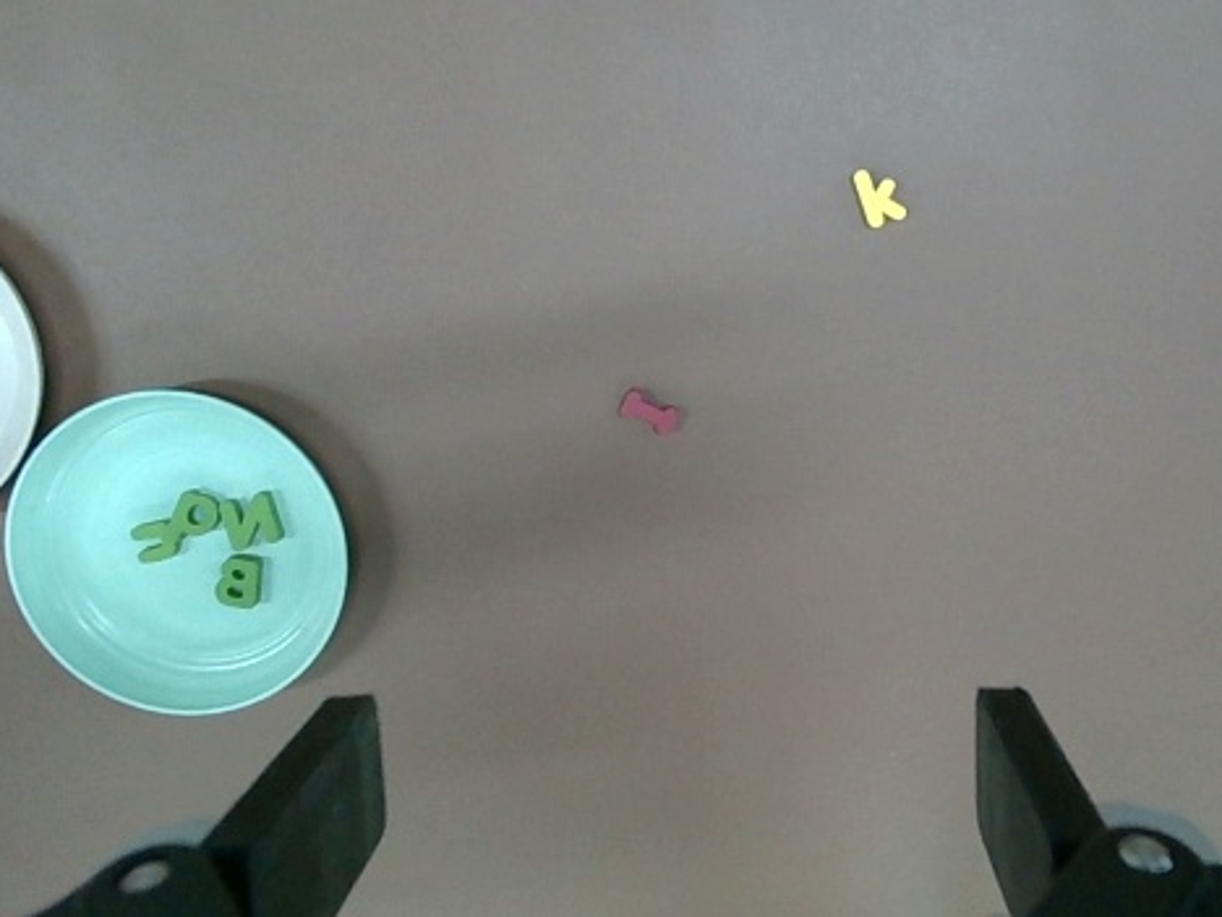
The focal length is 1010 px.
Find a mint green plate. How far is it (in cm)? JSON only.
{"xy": [90, 633], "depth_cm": 60.2}
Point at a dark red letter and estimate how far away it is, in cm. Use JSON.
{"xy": [651, 408], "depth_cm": 59.3}
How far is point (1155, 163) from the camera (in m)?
0.578
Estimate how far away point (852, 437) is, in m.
0.603
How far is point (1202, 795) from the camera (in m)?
0.644
